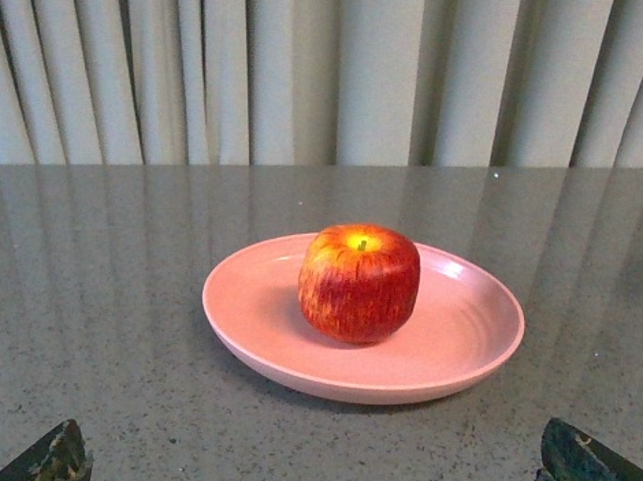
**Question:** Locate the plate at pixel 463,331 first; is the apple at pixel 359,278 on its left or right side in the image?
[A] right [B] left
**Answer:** B

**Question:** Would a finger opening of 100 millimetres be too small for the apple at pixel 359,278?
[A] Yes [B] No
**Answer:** B

